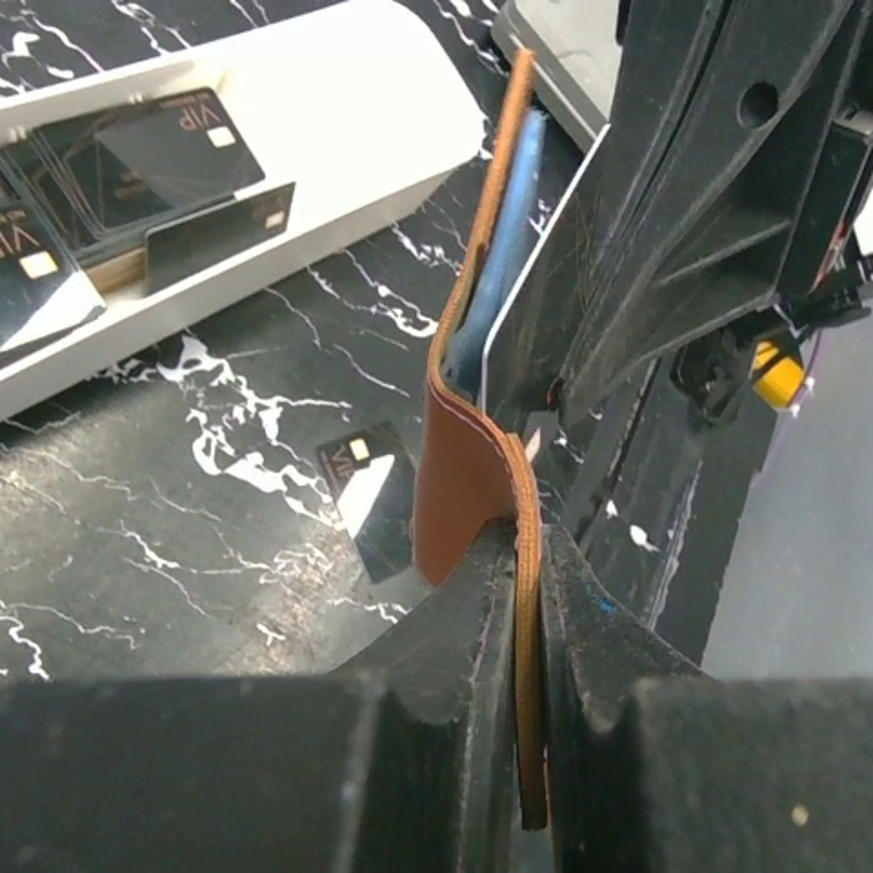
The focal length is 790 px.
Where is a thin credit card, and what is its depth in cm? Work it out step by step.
Position in the image: (213, 235)
Edge pixels: (146, 264), (291, 201)
Span in pixels = sqrt((291 - 146)**2 + (264 - 201)**2) = 158 px
Real span ~ 8.3 cm
Distance from the camera = focal length * real span / span in pixels = 790 * 8.3 / 158 = 41.5 cm
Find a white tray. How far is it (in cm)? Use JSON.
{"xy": [346, 99], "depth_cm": 43.8}
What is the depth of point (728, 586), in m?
0.601
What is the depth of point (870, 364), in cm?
78.9
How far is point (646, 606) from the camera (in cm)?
55.5
